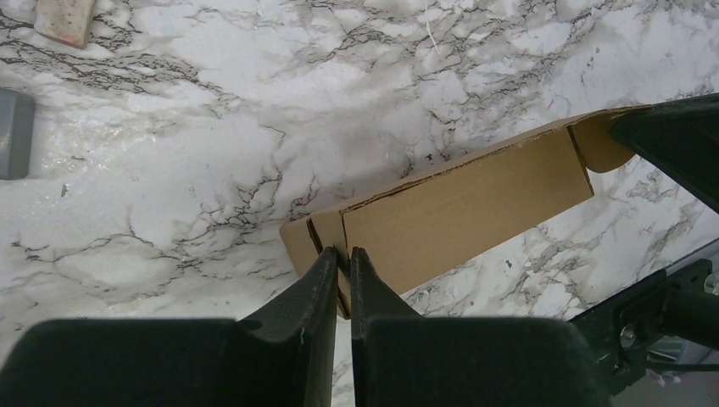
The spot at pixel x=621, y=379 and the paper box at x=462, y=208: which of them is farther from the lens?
The spot at pixel x=621, y=379.
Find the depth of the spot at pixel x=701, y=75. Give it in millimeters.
Approx. 444 millimeters.
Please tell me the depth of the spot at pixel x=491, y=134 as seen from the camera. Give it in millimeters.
Approx. 320 millimeters.
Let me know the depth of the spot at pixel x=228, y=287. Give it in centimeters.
Approx. 24.3 centimeters.
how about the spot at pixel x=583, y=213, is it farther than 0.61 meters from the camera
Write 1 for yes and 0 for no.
0
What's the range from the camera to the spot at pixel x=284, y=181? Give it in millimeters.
Approx. 250 millimeters.
